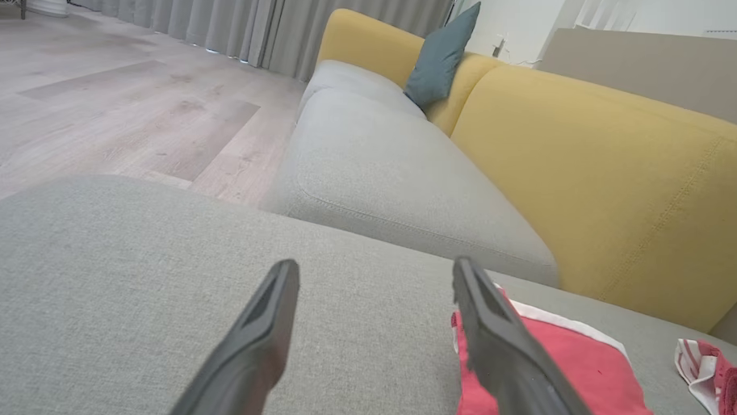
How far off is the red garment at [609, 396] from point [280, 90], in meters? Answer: 2.981
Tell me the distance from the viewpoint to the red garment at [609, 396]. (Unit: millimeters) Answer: 261
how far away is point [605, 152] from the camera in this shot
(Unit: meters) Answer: 0.802
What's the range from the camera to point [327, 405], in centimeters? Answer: 24.1
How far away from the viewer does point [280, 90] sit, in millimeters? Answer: 2957
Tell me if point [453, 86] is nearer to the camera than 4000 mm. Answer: Yes.
